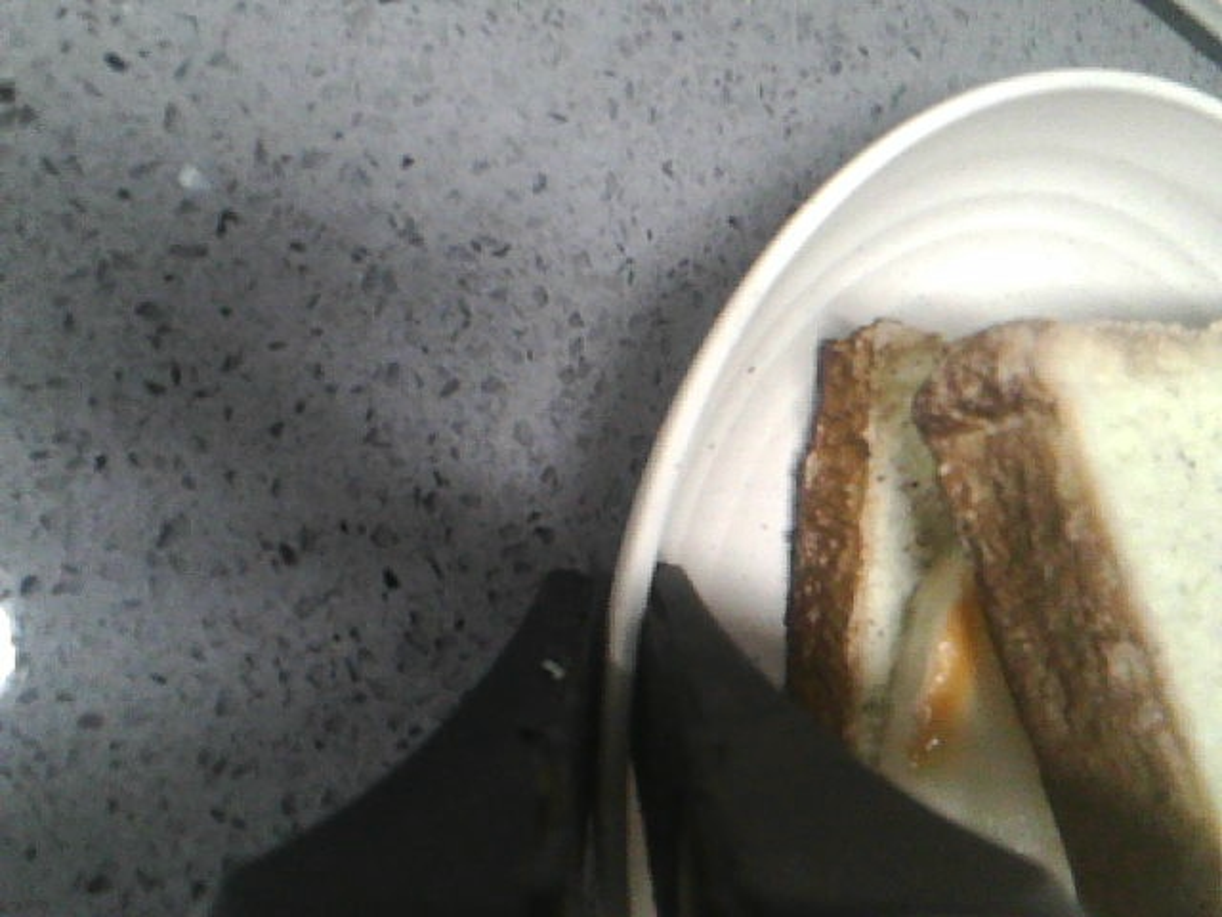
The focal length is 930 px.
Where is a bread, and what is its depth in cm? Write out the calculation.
Pixel: (1075, 434)
Edge pixels: (1068, 325), (1068, 851)
Size in pixels = 851 − 325 = 526 px
Real size ≈ 6.3 cm
Distance from the camera = focal length × real size / size in pixels = 930 × 6.3 / 526 = 11.1 cm
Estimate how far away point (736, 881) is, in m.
0.059
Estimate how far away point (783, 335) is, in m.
0.145
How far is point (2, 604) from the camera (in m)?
0.100
